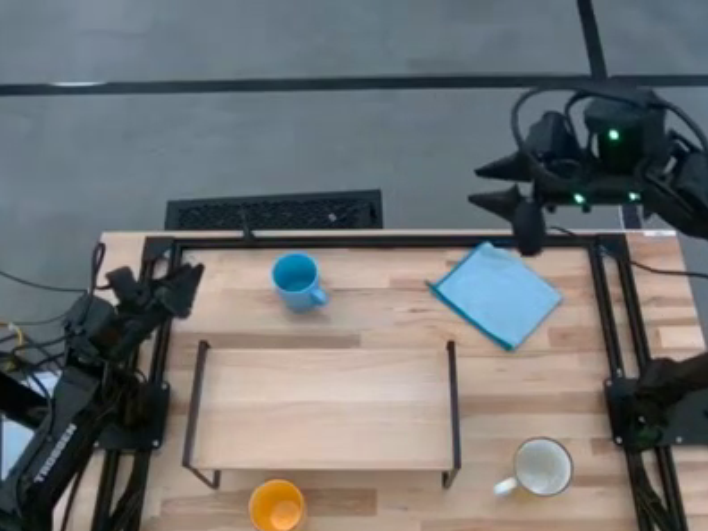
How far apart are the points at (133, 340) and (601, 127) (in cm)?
72.4
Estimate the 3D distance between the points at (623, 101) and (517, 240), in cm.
17.6
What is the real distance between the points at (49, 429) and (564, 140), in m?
0.79
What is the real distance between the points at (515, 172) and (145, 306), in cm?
59.4
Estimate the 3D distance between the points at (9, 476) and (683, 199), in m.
0.92
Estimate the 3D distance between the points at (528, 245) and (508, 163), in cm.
13.0
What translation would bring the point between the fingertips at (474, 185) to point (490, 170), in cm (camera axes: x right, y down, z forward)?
2.1, -1.9, 0.2
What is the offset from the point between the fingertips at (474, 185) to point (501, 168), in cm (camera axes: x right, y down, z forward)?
3.4, -2.0, -0.4
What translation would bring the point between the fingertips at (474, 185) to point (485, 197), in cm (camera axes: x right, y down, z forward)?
0.8, 2.3, -3.2
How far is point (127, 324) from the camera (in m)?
0.89
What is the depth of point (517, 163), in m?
0.72
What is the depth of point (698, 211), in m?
0.58
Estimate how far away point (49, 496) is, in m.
0.84
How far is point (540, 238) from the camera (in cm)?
65.8
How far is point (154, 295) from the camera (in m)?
0.86
